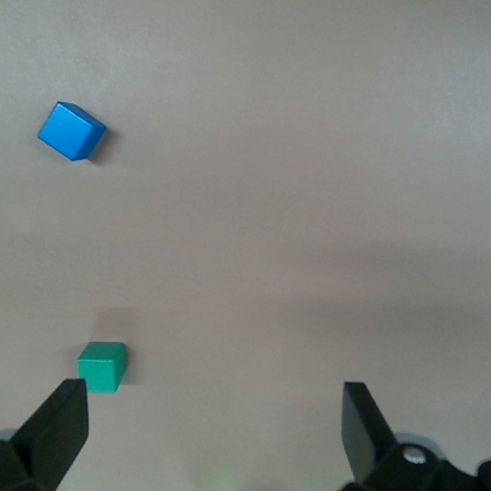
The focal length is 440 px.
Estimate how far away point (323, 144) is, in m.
0.555
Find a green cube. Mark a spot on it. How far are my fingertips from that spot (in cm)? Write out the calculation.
Where the fingertips would meet: pixel (219, 392), depth: about 16.4 cm
Green cube: pixel (102, 366), depth: about 57.0 cm
Forward = object depth - fingertip depth = 57.0 - 16.4 = 40.6 cm
Right of the fingertips: about -18.2 cm
Down from the fingertips: about 11.3 cm
Total distance = sqrt(forward^2 + right^2 + down^2) = sqrt(40.6^2 + (-18.2)^2 + 11.3^2) = 45.9 cm
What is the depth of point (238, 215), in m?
0.573
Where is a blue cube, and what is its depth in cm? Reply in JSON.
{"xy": [72, 131], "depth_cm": 49.4}
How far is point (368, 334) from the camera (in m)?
0.618
